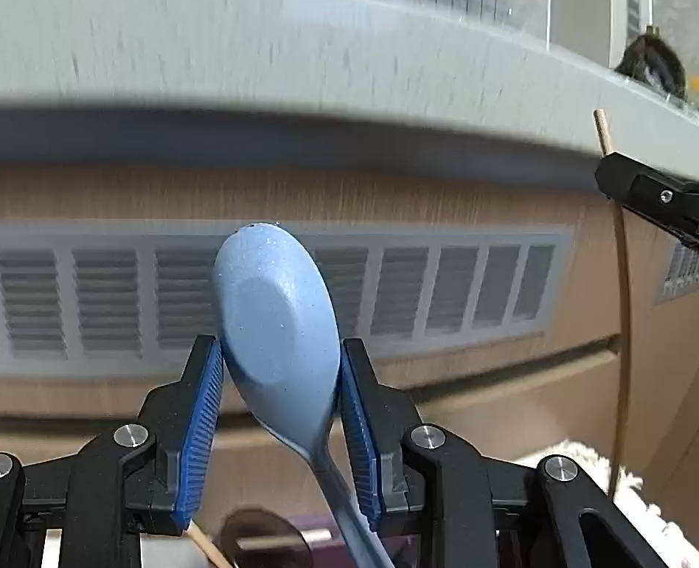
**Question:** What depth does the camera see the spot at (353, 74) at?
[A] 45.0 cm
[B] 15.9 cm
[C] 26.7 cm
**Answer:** [B]

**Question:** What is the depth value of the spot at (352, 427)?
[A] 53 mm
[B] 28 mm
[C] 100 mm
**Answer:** [C]

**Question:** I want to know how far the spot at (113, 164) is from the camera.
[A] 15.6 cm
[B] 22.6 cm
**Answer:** [A]

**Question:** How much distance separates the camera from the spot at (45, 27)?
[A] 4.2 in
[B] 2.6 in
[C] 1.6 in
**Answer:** [A]

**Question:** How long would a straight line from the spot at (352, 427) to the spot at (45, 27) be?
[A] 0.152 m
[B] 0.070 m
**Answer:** [A]

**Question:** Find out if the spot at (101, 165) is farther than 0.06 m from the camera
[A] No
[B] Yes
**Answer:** [B]

